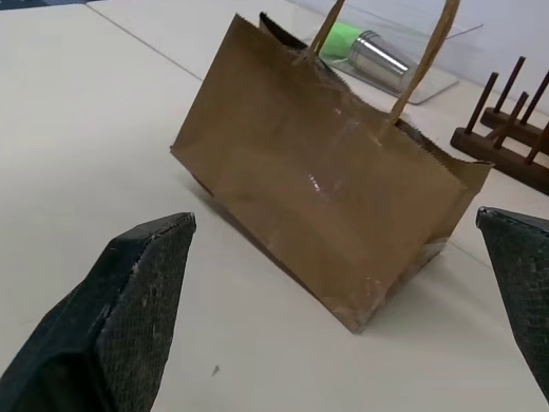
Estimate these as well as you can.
how much farther is the spot at x=318, y=64 compared to the spot at x=68, y=326
Report lengths in inches. Round it. Say it as you would aloud.
Eight inches
What's the z-distance of the spot at x=302, y=268 from the camera, in inches? Round it. Say it as you would aloud.
Eleven inches
What distance separates the spot at x=352, y=142 from the camera, in inches? Round it. Say it as you would aloud.
Ten inches
